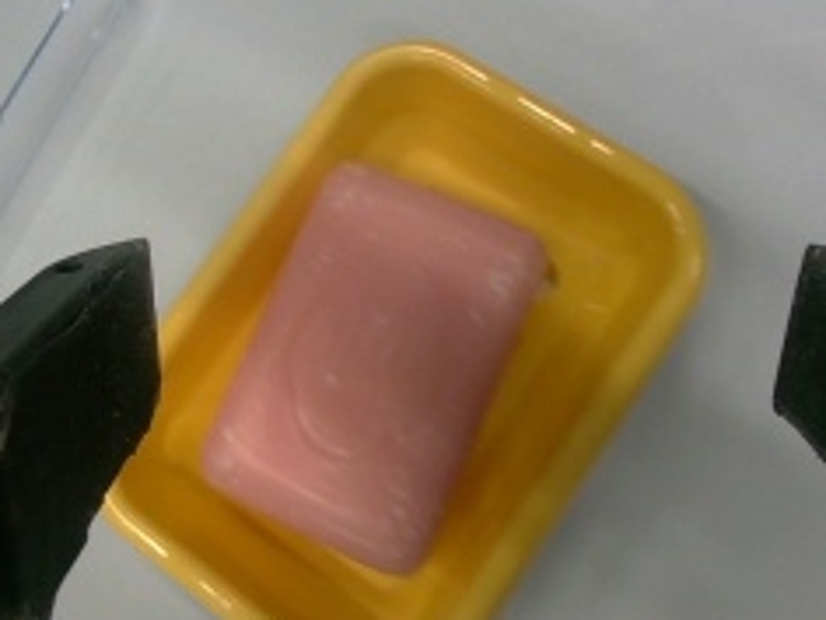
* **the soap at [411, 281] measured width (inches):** 1.9
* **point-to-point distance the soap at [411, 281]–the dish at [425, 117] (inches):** 1.9
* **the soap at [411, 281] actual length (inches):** 2.9
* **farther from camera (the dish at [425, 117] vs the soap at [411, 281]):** dish
